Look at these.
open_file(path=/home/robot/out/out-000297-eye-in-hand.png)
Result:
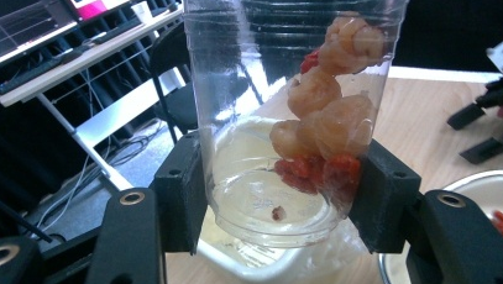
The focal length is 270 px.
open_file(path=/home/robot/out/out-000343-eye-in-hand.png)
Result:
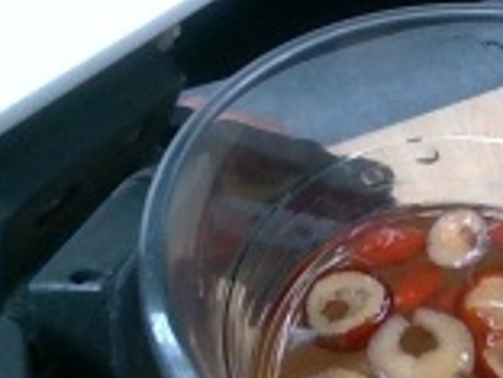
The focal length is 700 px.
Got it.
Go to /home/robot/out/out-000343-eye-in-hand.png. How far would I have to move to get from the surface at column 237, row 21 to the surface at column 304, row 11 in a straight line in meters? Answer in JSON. {"answer_m": 0.13}
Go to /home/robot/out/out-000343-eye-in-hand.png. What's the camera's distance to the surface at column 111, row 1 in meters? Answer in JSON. {"answer_m": 0.11}
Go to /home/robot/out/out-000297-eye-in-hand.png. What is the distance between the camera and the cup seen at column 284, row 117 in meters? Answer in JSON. {"answer_m": 0.07}
